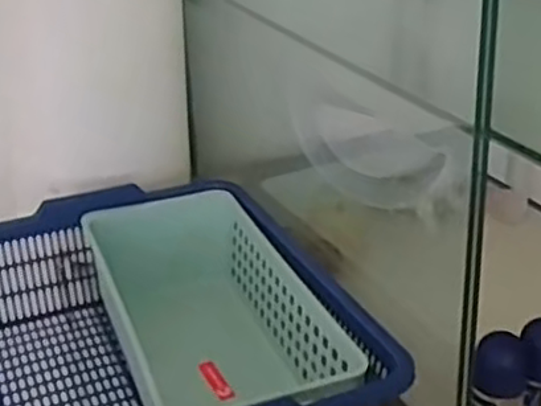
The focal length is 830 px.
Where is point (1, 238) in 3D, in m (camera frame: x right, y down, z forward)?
(-0.228, 0.030, 0.707)

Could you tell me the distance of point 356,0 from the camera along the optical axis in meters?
0.976

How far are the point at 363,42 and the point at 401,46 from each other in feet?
0.210

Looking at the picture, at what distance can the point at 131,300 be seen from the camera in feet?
2.380

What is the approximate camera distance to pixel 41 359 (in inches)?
26.82

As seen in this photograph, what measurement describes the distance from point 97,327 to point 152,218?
0.104 m

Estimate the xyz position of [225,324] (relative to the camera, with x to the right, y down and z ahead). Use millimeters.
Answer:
(-40, 107, 735)

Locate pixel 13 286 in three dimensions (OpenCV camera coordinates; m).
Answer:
(-0.222, 0.072, 0.722)

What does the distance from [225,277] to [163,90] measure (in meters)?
0.214

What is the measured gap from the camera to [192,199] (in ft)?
2.442

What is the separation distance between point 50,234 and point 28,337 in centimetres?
8.9

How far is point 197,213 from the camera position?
0.744m

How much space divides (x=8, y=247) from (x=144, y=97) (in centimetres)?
21.9

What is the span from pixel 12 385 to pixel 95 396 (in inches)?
2.64

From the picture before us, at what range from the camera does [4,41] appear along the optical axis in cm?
90.7

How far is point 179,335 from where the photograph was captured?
0.733 meters

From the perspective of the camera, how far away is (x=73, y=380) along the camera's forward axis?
65.7cm

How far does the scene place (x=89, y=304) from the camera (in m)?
0.744
